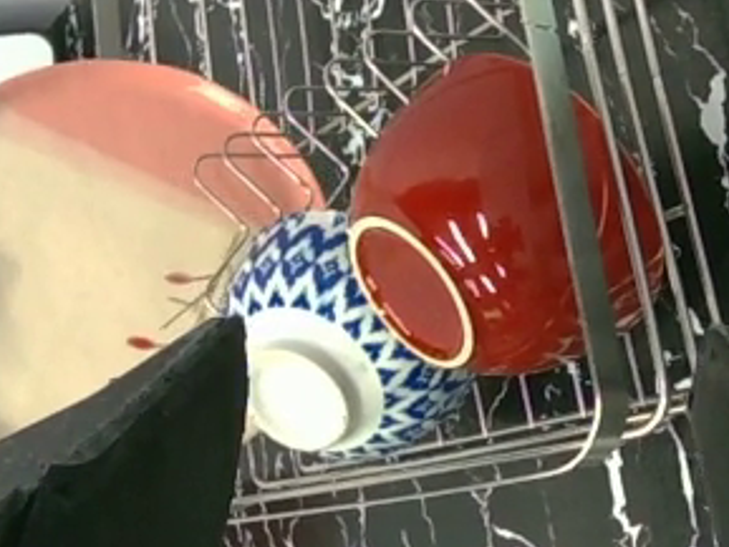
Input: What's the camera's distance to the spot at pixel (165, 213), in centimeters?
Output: 49.9 cm
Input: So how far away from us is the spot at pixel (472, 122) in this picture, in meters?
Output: 0.314 m
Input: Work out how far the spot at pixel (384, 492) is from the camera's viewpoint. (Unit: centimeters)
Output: 52.9 cm
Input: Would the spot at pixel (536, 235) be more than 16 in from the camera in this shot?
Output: no
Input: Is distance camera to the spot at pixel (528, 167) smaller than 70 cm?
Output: yes
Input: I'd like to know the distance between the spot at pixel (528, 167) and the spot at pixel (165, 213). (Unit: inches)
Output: 9.7 in
